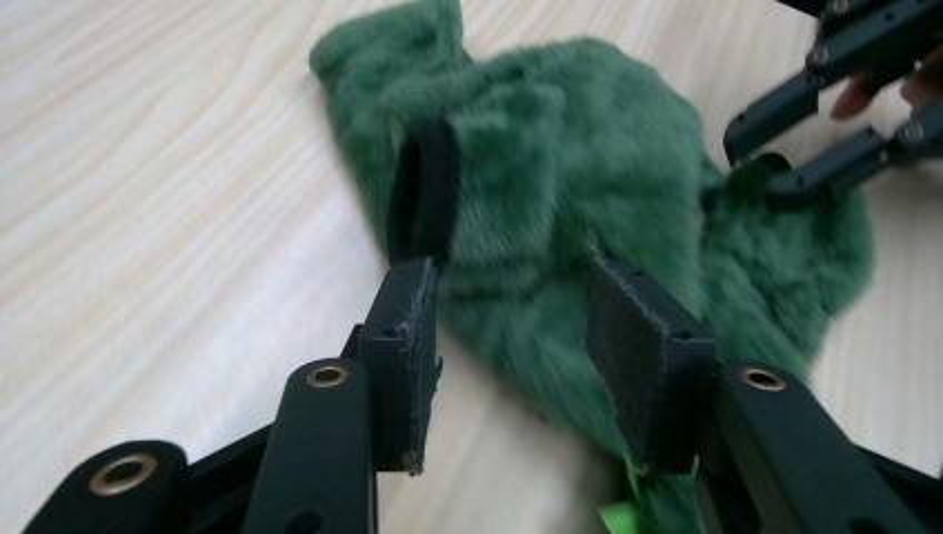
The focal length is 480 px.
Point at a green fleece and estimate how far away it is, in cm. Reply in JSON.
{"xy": [588, 172], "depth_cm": 16.1}
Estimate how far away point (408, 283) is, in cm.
9.3
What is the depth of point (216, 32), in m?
0.24
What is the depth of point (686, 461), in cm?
7.7
